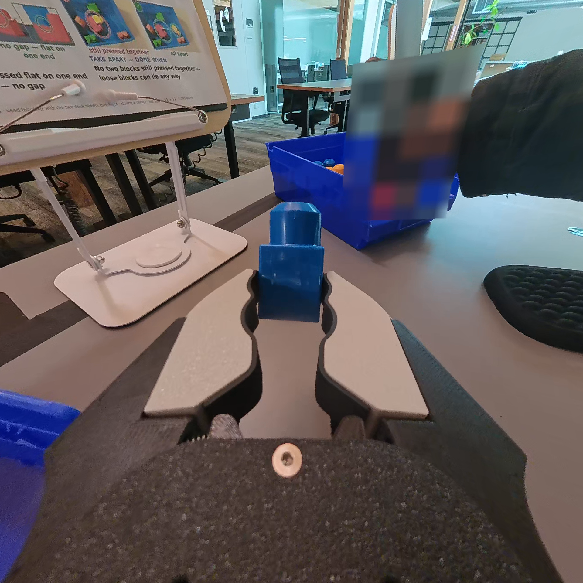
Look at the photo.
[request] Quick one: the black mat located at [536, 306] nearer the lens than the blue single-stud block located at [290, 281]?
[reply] No
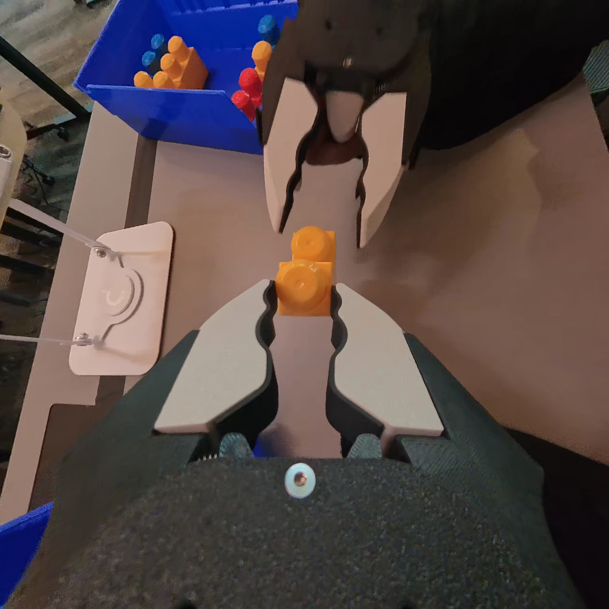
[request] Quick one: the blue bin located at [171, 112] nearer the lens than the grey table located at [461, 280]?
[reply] No
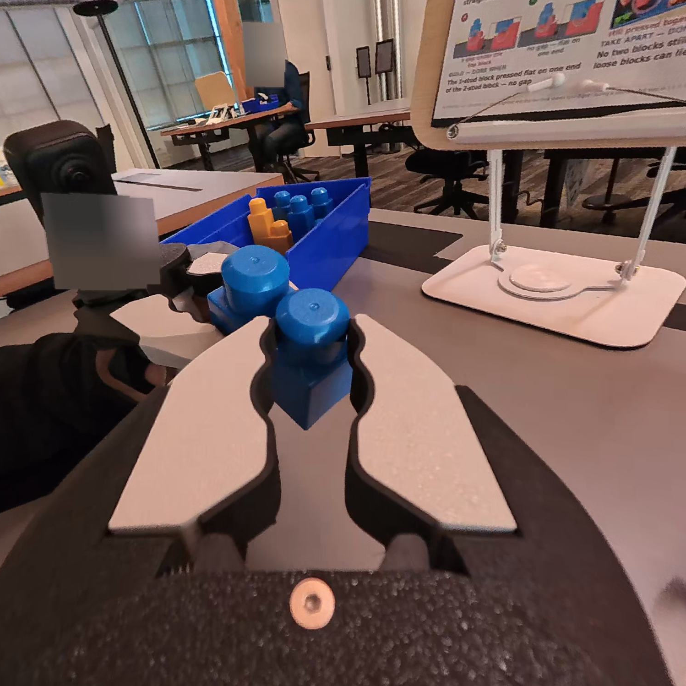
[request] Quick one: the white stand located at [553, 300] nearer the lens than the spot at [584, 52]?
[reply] No
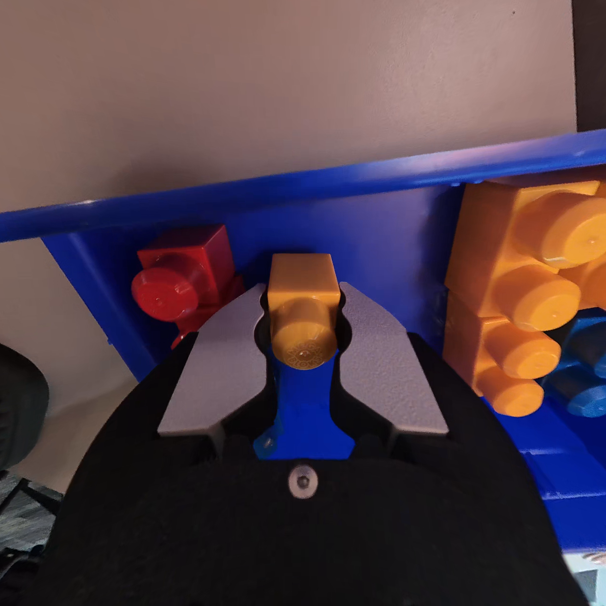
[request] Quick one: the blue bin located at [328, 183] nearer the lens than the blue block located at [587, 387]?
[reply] Yes
